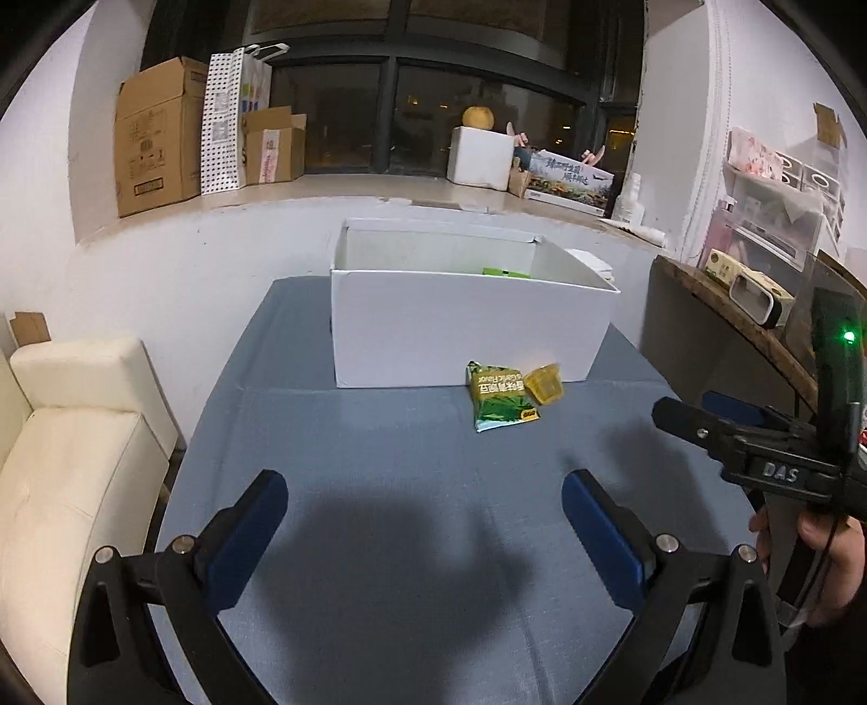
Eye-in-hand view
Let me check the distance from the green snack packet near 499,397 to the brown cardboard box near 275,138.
831 millimeters
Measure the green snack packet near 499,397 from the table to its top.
32 millimeters
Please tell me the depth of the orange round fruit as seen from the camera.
745 millimeters
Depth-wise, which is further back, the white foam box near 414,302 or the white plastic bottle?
The white plastic bottle
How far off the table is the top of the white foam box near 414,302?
120 millimeters
